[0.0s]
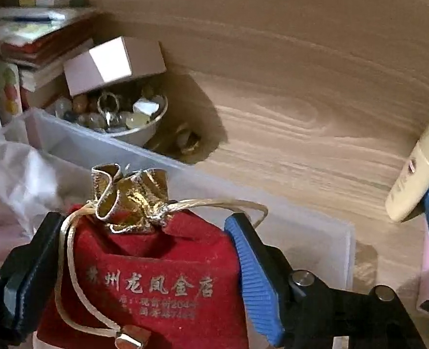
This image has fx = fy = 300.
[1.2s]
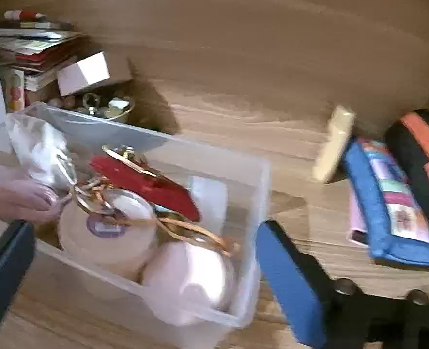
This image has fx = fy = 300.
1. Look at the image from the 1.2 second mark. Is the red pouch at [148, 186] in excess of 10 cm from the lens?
Yep
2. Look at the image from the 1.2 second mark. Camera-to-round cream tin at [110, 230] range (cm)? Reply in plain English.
Its depth is about 18.4 cm.
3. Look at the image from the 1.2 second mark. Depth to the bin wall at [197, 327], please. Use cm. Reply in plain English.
I'd say 16.0 cm.
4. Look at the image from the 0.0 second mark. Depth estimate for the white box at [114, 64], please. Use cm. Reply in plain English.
I'd estimate 22.4 cm.
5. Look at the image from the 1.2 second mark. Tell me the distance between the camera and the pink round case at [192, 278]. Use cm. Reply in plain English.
Looks like 17.3 cm.
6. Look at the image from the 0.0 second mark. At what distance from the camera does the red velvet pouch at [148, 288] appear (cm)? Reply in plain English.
I'd estimate 9.0 cm.
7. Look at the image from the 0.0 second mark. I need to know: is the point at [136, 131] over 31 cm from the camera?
Nope
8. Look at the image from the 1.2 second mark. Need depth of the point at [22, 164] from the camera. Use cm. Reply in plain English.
23.0 cm from the camera.
